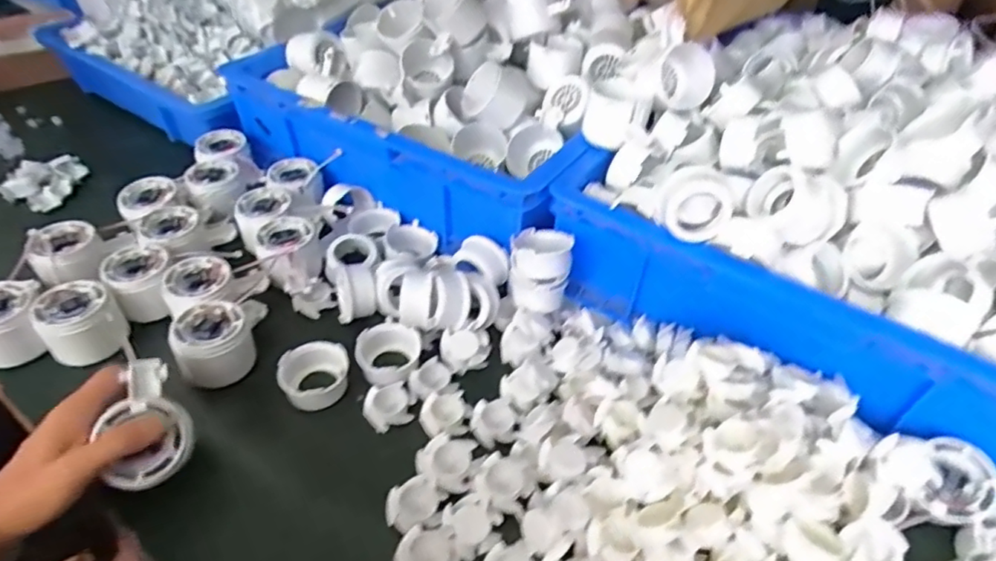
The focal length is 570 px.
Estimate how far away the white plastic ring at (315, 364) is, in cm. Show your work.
Endpoints: (276, 376), (348, 376)
Physical size ≈ 6.0 cm
Apparent size = 348 - 276 = 72 px
Distance from the camera = focal length × physical size / apparent size = 570 × 6.0 / 72 = 47.5 cm
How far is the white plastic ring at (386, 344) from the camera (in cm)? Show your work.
Endpoints: (354, 353), (421, 353)
Physical size ≈ 5.8 cm
Apparent size = 421 - 354 = 67 px
Distance from the camera = focal length × physical size / apparent size = 570 × 5.8 / 67 = 49.3 cm
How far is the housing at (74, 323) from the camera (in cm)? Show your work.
Endpoints: (57, 285), (99, 362)
Physical size ≈ 7.5 cm
Apparent size = √((99 - 57)² + (362 - 285)²) = 88 px
Distance from the camera = focal length × physical size / apparent size = 570 × 7.5 / 88 = 48.6 cm
